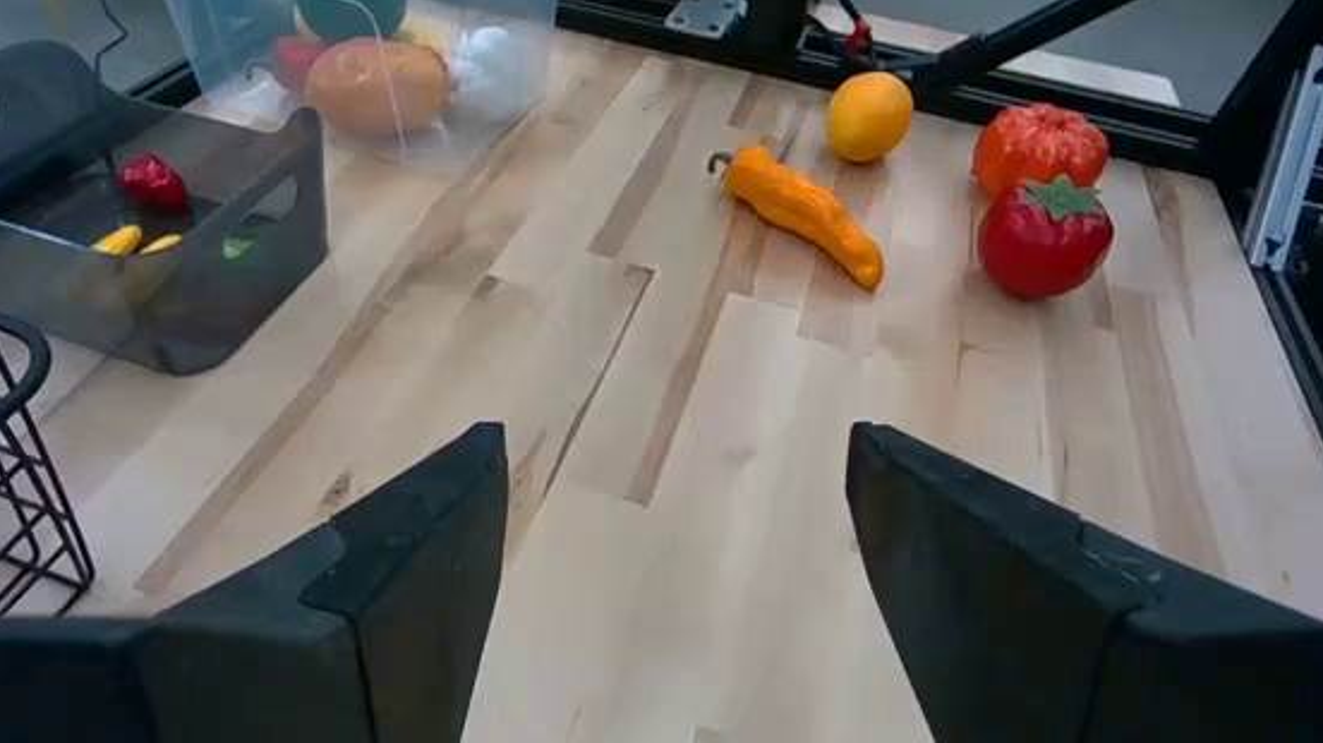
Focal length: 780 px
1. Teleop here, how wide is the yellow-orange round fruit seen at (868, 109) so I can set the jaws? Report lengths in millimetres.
54 millimetres.
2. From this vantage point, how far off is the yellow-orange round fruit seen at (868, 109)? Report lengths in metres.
0.530 metres.
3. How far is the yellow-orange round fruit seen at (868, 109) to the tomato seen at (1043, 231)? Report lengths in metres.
0.153 metres.
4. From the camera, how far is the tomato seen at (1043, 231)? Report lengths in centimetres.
42.8 centimetres.
